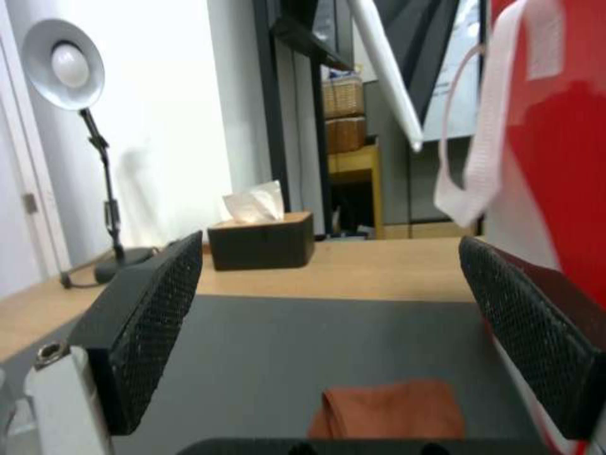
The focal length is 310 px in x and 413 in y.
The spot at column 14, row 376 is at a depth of 19.0 inches.
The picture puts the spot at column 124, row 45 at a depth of 35.6 inches.
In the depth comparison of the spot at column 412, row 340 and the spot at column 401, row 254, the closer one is the spot at column 412, row 340.
